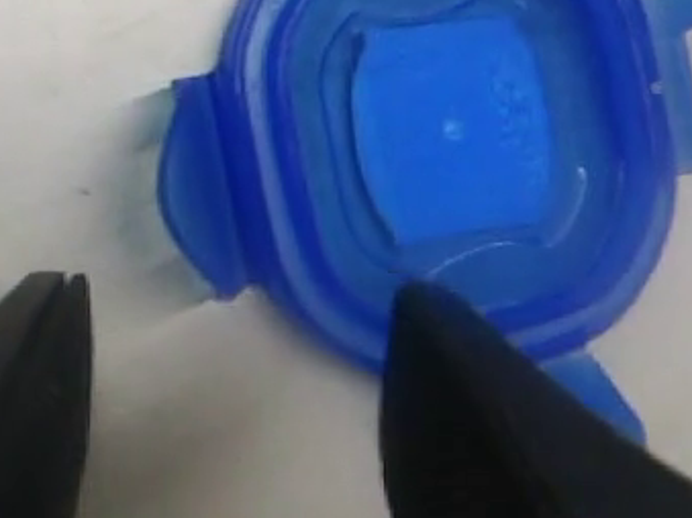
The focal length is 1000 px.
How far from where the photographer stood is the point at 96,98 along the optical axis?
0.15 m

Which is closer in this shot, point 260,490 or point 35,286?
point 35,286

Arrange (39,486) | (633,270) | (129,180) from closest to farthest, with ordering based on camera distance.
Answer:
(39,486) < (129,180) < (633,270)

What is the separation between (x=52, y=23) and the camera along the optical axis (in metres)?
0.14

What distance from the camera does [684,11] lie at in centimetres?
18.6

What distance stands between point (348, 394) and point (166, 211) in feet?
0.15

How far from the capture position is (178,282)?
154 mm

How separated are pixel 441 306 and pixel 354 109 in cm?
5.9

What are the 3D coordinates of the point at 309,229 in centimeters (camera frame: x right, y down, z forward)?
(-0.6, -0.4, 15.4)

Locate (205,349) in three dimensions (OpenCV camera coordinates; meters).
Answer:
(-0.022, 0.014, 0.156)

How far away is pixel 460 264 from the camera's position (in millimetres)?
169

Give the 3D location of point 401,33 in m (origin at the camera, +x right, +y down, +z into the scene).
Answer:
(0.009, -0.038, 0.166)

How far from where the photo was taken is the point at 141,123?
0.15 m

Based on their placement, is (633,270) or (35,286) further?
(633,270)

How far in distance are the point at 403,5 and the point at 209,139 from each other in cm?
4.2

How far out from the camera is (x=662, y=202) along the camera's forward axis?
0.18 m

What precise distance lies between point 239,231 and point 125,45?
0.110 ft

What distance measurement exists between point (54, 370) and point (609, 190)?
115 mm

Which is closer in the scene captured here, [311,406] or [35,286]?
[35,286]

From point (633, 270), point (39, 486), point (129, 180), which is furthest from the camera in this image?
point (633, 270)

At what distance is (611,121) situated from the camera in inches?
7.19

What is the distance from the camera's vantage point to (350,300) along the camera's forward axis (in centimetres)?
15.8

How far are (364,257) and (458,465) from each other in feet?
0.23
